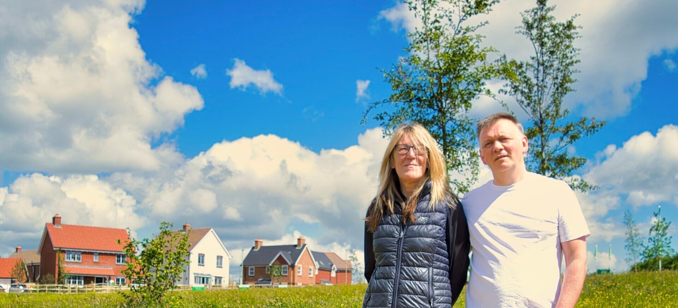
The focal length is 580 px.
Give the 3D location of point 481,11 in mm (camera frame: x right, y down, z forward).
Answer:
(4762, -4780, 19344)

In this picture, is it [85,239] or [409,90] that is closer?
[409,90]

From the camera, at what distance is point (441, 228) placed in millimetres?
3725

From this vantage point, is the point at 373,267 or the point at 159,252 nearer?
the point at 373,267

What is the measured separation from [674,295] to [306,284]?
57.5 m

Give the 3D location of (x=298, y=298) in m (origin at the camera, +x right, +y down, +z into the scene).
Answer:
(-0.90, 3.20, 12.80)

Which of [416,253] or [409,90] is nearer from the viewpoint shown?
[416,253]

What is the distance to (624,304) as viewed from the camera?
818cm

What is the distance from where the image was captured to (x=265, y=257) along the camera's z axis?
67.1 m

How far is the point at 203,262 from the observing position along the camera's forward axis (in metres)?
61.4

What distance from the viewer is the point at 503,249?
3473 millimetres

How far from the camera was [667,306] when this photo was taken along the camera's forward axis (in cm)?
816

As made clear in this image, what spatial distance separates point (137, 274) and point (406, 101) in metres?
10.5

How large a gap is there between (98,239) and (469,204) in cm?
5817

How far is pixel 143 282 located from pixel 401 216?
10293 mm

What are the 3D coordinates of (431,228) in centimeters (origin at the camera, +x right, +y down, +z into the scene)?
(59, 48, 371)

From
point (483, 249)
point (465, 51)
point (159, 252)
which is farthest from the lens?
point (465, 51)

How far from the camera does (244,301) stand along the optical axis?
13258 millimetres

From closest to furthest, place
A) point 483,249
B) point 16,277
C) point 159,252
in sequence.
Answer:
point 483,249, point 159,252, point 16,277

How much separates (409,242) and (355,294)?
10.9 metres

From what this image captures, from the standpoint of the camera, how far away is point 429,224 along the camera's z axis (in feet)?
12.2

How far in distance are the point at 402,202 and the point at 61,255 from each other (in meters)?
56.4

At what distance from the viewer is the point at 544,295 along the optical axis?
3375 millimetres
